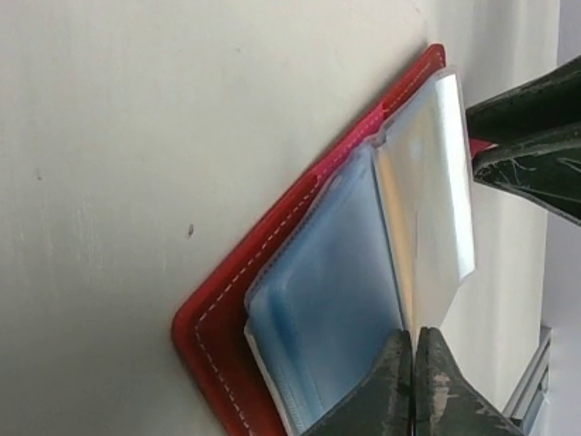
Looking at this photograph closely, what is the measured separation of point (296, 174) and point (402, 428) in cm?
8.0

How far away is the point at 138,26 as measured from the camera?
110mm

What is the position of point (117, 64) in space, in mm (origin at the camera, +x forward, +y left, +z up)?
(107, 26, 24)

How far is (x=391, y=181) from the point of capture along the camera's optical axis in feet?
0.597

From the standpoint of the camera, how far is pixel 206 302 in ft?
0.403

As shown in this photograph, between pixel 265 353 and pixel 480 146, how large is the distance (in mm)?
177

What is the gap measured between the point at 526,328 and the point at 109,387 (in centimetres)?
42.7

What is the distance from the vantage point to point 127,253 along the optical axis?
0.110 metres

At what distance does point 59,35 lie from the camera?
9.8 cm

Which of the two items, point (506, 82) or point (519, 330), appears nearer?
point (506, 82)

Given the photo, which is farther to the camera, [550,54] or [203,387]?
[550,54]

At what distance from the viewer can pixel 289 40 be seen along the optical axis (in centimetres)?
14.9

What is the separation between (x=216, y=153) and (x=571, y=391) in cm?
61.3

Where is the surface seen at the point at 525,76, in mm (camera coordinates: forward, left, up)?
(390, -155, 95)

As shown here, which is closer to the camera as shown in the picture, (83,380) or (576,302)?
(83,380)

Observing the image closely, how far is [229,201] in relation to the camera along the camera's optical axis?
0.435 ft

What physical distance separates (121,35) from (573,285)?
23.43 inches

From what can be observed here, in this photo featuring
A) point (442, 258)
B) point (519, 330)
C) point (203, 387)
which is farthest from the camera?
point (519, 330)

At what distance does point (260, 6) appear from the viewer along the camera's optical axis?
139 millimetres

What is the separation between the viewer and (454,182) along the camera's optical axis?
0.236 metres

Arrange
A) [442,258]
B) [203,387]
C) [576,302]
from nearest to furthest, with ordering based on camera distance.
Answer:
[203,387] < [442,258] < [576,302]

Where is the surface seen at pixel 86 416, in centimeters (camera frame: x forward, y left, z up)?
(10.4, 3.2, -3.2)

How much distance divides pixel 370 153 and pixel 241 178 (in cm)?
4.8
